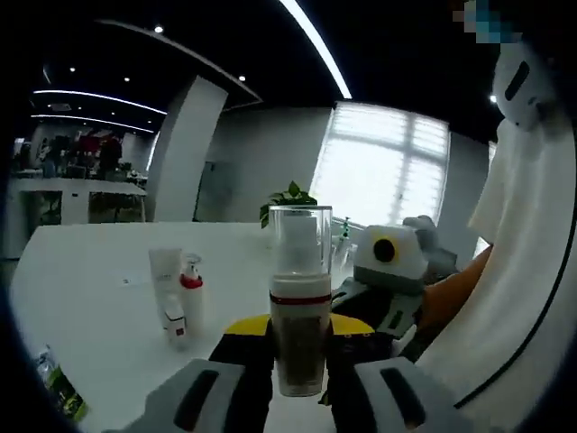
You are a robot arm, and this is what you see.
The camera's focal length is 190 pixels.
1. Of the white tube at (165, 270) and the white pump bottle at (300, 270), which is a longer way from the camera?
the white tube
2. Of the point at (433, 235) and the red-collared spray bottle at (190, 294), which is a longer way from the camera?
the red-collared spray bottle at (190, 294)
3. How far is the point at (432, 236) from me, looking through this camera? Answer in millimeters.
156 millimeters
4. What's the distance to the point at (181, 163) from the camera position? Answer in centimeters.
223.8 centimeters
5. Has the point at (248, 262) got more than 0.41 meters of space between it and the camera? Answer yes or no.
yes
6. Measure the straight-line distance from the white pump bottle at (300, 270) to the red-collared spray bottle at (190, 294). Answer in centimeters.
28.2 centimeters
